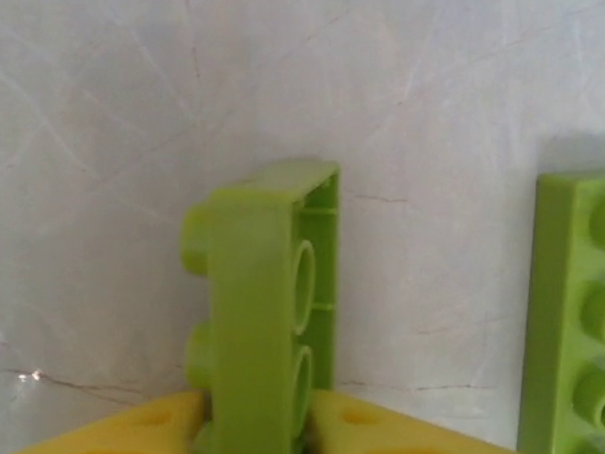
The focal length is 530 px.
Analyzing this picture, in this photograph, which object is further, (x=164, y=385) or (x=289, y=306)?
(x=164, y=385)

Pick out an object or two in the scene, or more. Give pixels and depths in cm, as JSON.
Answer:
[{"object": "lime green lego", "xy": [265, 298], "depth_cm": 6.0}]

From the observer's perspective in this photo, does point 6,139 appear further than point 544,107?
No

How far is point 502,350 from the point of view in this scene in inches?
4.15

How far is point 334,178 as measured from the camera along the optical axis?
0.082 m

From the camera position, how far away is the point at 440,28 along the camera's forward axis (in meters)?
0.088

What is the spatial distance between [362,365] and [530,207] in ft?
0.138

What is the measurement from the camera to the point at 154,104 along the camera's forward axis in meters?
0.079

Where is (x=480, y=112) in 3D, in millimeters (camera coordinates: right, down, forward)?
(30, -20, 93)

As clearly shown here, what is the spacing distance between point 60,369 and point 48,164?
3.4 centimetres

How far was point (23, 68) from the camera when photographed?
7.3 centimetres

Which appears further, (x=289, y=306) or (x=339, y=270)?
(x=339, y=270)

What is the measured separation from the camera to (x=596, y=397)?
0.318 ft

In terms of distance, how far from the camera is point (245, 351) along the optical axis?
62 millimetres

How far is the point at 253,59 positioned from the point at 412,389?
6.7cm

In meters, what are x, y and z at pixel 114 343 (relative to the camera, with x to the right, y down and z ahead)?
(-0.032, 0.020, 0.086)

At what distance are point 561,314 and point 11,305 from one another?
0.093 meters

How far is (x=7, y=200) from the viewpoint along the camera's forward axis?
0.076 metres
